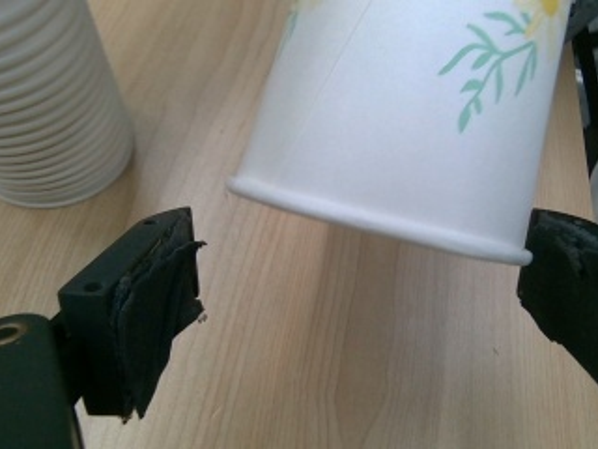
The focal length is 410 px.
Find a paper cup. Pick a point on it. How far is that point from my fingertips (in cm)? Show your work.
Where the fingertips would meet: pixel (354, 247), depth ≈ 11.2 cm
Paper cup: pixel (395, 144), depth ≈ 7.4 cm
Ahead = object depth − fingertip depth = 7.4 − 11.2 = -3.8 cm
Right of the fingertips ≈ 0.4 cm
Down from the fingertips ≈ -2.1 cm
Straight-line distance = √(ahead² + right² + down²) = √((-3.8)² + 0.4² + (-2.1)²) = 4.4 cm
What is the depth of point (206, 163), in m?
0.208
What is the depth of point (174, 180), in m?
0.201
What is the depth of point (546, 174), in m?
0.246
